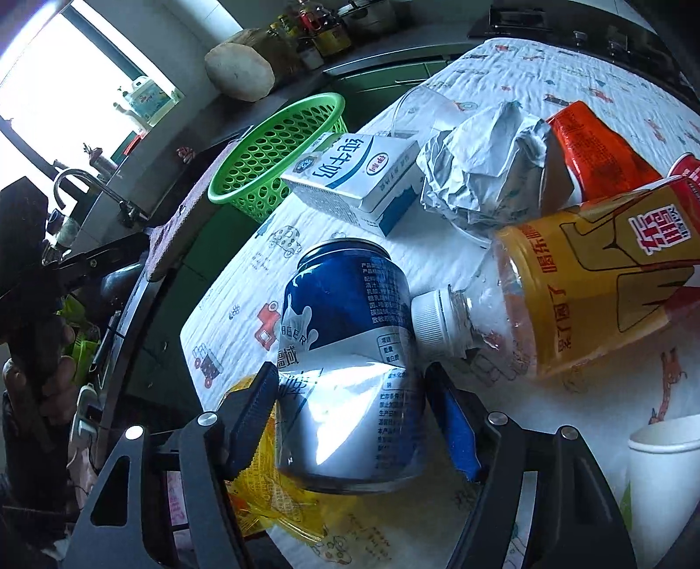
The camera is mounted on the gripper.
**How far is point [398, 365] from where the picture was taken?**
Approx. 94 mm.

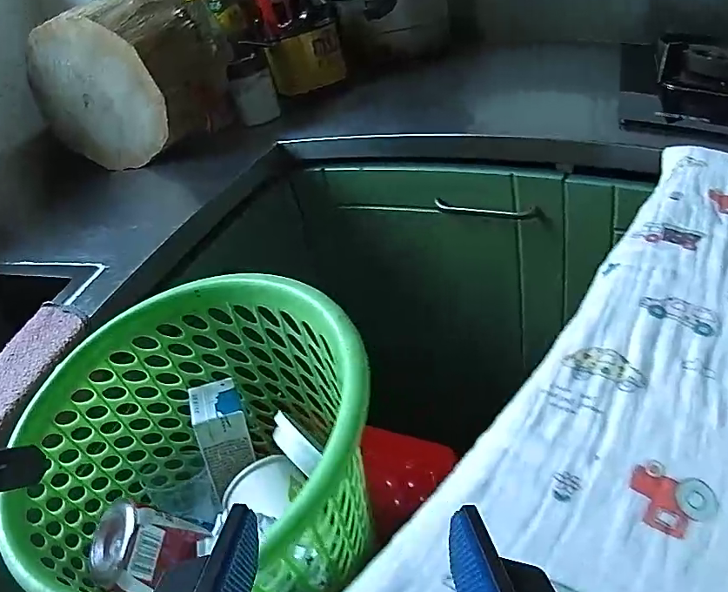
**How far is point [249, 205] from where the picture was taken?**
Approx. 684 mm.

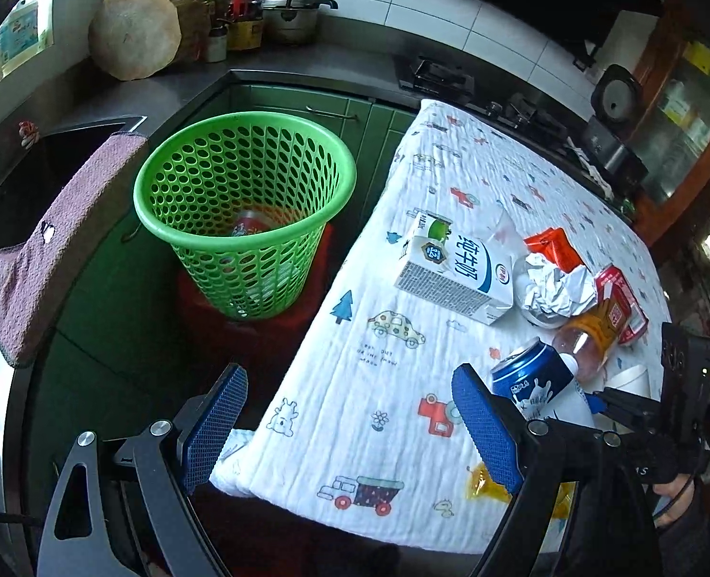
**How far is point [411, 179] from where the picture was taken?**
Approx. 364 mm.

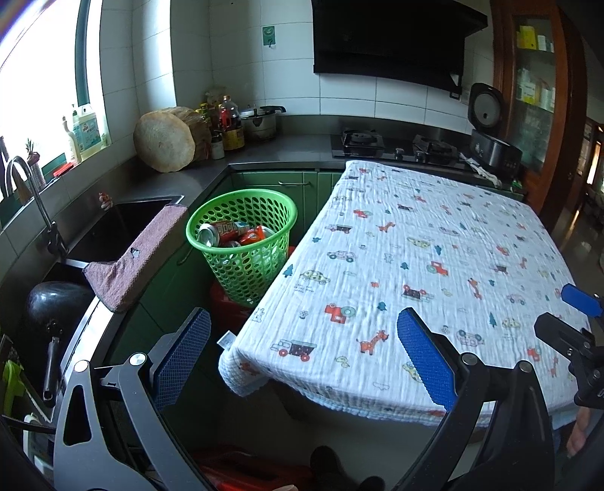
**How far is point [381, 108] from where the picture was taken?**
Approx. 1162 mm.

